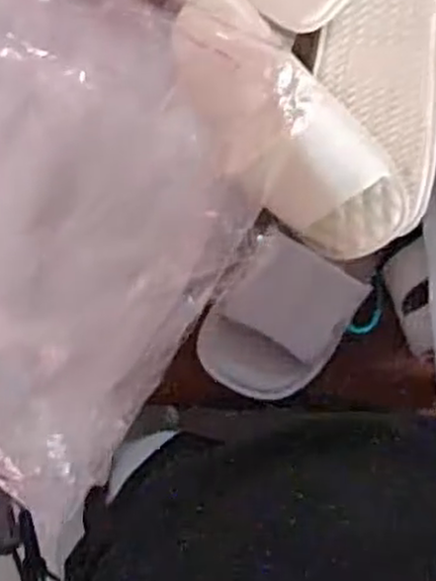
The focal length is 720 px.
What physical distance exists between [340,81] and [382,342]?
0.764 feet

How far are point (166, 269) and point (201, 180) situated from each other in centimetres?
7.4

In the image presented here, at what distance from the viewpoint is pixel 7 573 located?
1.689 feet

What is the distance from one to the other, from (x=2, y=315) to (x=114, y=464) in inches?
5.76

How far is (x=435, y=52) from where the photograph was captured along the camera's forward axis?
1.852ft

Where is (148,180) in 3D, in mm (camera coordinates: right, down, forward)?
(-54, -84, 558)

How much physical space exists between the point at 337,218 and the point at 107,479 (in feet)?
0.929

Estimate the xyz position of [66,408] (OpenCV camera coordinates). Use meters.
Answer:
(-0.119, 0.093, 0.560)

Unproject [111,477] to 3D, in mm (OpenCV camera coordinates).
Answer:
(-83, 145, 552)

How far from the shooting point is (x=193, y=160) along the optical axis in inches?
22.19

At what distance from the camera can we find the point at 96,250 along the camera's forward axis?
562 millimetres

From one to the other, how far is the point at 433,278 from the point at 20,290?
0.330 meters

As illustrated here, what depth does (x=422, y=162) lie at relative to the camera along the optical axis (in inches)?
23.06

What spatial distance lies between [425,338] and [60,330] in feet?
0.960

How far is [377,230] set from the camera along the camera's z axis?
0.597 metres

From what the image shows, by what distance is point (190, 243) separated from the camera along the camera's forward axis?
0.570 meters

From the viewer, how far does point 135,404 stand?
1.828 feet

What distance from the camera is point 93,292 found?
1.854 ft

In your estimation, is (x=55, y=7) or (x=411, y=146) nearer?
(x=55, y=7)
